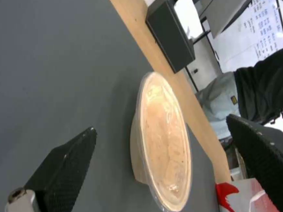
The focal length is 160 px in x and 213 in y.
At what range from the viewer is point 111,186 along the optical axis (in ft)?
0.79

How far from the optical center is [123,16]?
0.47m

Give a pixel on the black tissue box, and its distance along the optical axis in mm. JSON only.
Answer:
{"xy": [171, 41], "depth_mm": 590}

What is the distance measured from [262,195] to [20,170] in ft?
1.96

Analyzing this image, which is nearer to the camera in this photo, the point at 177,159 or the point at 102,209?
the point at 102,209

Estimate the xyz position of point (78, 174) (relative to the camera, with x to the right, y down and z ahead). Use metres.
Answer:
(-0.038, 0.031, 0.095)

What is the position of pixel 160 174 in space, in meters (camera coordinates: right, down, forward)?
(0.034, 0.092, 0.275)

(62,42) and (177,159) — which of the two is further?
(177,159)

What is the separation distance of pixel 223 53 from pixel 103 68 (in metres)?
2.84

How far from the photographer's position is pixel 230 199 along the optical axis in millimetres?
539

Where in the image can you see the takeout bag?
(248, 200)

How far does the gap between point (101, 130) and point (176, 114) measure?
0.17 m

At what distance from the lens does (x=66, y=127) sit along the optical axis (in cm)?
21.2

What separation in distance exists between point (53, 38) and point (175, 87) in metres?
0.49

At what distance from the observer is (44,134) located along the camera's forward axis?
187 mm

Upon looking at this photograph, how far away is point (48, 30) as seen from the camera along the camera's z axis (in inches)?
9.46

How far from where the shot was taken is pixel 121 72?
35.8 centimetres

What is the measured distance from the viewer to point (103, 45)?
33.9cm

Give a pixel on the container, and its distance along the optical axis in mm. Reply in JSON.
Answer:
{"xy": [161, 142], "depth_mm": 321}

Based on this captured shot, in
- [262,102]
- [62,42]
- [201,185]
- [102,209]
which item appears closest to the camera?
[102,209]
